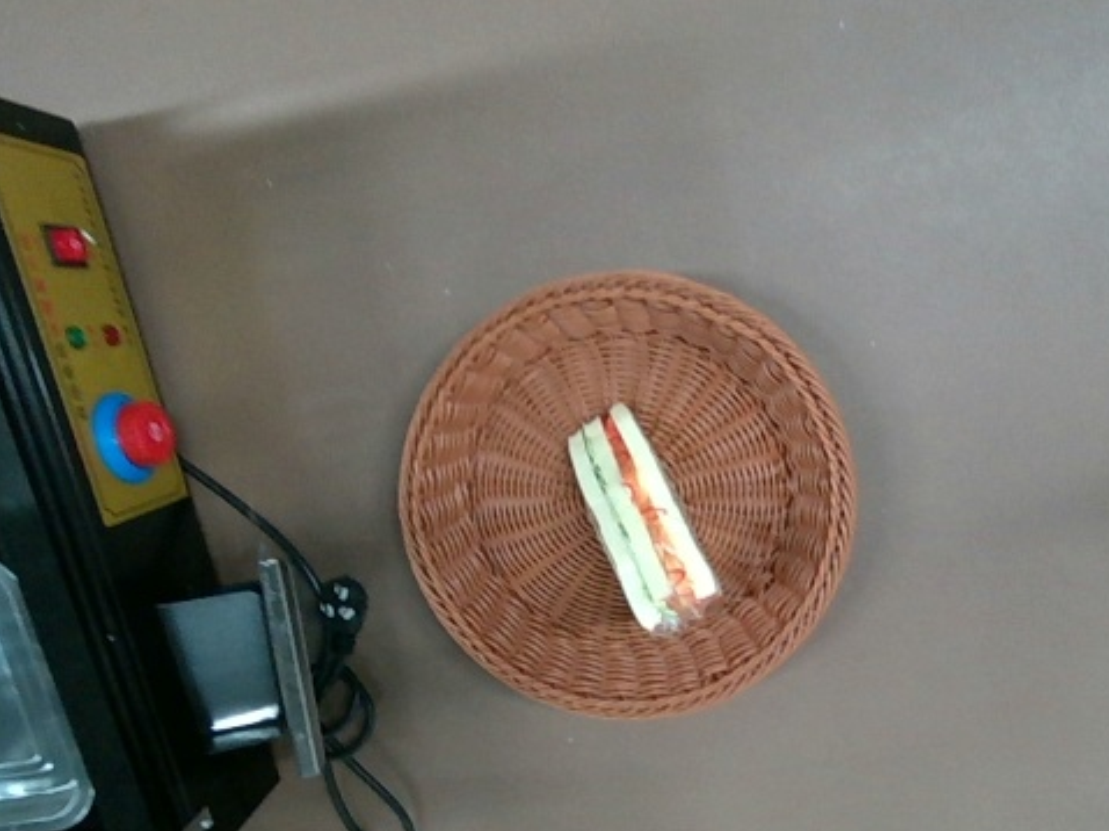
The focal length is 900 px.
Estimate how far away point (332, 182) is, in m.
0.589
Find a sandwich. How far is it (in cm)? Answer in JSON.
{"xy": [643, 518], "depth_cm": 54.0}
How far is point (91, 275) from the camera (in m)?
0.564
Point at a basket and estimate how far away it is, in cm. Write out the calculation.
Location: (509, 588)
Edges: (400, 494), (857, 494)
Apparent size = 857 - 400 = 457 px
True size ≈ 29.2 cm
Distance from the camera = focal length * true size / apparent size = 900 * 29.2 / 457 = 57.5 cm
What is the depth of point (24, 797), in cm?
59.1
